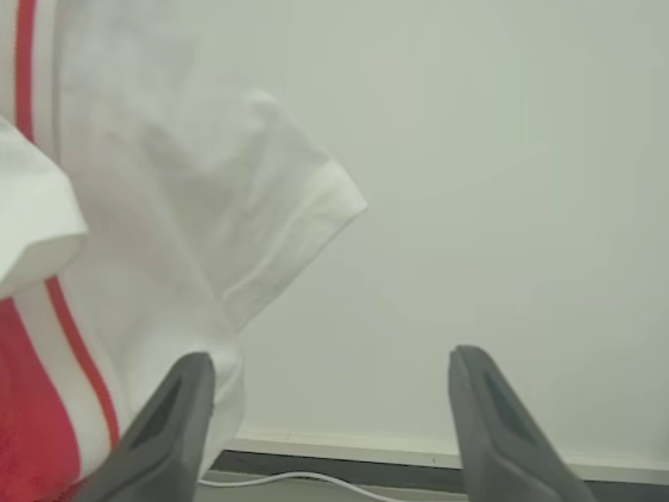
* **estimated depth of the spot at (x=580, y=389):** 26.1 inches
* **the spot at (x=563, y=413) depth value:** 26.8 inches
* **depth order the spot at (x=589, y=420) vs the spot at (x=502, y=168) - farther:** The spot at (x=589, y=420)
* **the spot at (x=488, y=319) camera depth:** 25.8 inches
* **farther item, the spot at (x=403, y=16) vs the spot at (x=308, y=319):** The spot at (x=308, y=319)
